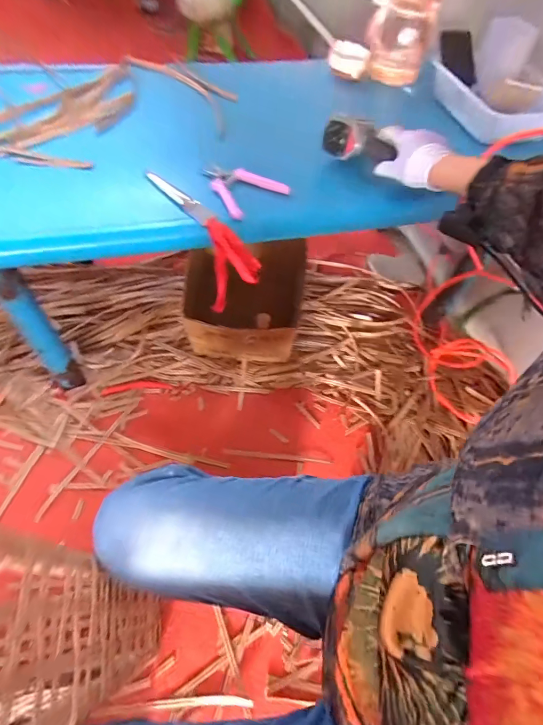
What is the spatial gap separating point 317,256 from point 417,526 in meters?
1.124

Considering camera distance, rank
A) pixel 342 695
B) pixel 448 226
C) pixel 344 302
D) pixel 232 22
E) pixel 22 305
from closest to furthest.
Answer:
1. pixel 342 695
2. pixel 448 226
3. pixel 22 305
4. pixel 344 302
5. pixel 232 22

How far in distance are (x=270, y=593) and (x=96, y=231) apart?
0.532m

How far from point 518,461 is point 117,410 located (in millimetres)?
908

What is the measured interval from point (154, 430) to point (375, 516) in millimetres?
662

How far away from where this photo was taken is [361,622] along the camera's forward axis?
0.308m

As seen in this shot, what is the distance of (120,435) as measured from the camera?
0.905 meters

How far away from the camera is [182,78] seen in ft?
2.620

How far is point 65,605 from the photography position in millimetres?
309

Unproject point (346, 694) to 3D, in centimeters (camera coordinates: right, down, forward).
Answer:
(6.1, 26.9, 29.9)

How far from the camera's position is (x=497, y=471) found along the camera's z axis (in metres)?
0.209

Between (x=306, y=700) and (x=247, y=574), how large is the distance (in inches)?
20.73

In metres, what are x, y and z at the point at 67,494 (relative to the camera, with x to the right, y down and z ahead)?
(-0.466, 0.300, 0.842)

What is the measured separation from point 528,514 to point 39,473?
3.164ft

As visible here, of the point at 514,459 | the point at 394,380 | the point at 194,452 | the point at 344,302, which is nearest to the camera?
the point at 514,459

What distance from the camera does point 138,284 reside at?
104.5cm

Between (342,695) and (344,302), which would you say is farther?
(344,302)

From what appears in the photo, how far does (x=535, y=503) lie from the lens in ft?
0.601

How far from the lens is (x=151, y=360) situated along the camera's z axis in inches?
39.50

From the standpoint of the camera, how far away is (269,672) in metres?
0.706

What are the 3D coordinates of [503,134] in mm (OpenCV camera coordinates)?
(452, -445, 719)

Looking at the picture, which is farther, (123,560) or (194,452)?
(194,452)

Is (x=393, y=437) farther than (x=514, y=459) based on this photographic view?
Yes
